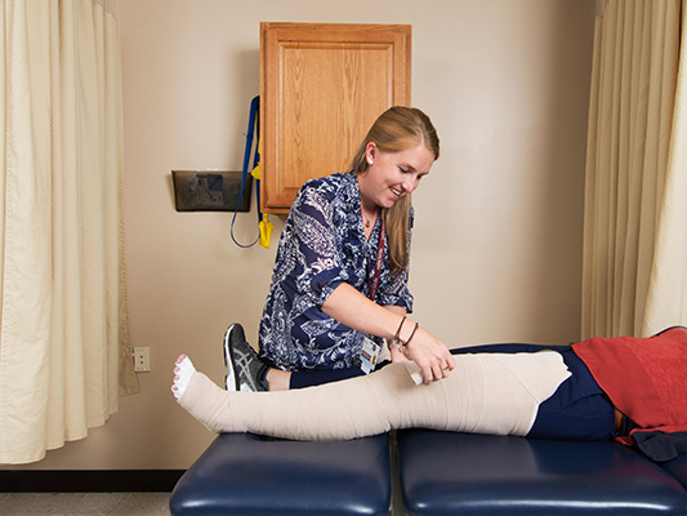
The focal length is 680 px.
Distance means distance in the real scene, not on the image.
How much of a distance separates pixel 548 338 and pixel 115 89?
66.6 inches

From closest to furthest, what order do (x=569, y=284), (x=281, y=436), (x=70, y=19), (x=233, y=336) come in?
(x=281, y=436) → (x=233, y=336) → (x=70, y=19) → (x=569, y=284)

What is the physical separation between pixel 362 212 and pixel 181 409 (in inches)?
47.6

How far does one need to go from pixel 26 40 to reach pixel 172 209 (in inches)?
30.2

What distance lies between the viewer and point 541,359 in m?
1.31

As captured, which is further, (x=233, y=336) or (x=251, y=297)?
(x=251, y=297)

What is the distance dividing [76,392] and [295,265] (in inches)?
38.6

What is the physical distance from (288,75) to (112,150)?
2.02 ft

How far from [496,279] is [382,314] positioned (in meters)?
1.23

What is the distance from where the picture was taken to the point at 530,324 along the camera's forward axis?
2376 mm

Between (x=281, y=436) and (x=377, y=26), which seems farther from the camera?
(x=377, y=26)

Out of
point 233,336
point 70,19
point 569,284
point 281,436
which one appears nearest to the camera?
point 281,436

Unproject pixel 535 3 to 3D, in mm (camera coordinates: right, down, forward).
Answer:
(675, -888, 2327)

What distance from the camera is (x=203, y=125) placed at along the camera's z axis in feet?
7.79

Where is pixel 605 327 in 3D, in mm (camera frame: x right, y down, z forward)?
(810, 213, 2040)

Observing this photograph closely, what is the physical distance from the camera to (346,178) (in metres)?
1.47

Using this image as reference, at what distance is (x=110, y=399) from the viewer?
228 centimetres

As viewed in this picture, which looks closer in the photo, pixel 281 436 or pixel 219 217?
pixel 281 436

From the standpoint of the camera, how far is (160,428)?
247 centimetres

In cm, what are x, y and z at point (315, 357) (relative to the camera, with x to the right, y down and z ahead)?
(-6, 23, 160)

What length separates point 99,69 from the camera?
218 centimetres

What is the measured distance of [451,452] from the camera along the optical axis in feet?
3.66

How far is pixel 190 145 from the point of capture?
7.82ft
